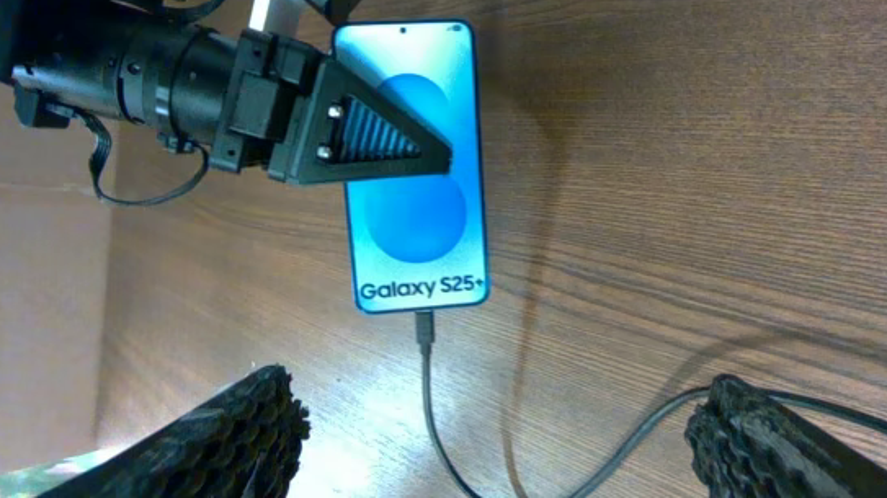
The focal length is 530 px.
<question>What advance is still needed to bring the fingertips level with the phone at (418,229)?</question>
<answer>18.2 cm</answer>
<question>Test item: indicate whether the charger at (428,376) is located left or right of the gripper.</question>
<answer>Left</answer>
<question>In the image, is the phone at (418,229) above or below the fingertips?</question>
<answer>Above</answer>
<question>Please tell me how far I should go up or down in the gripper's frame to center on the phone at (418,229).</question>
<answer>6.1 cm down</answer>
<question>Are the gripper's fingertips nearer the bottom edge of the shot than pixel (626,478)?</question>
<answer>No</answer>
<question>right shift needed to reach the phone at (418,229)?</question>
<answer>No</answer>
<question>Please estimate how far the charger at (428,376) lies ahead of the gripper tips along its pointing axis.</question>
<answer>20.3 cm</answer>
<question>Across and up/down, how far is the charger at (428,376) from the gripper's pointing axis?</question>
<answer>5.1 cm to the left, then 18.3 cm down</answer>
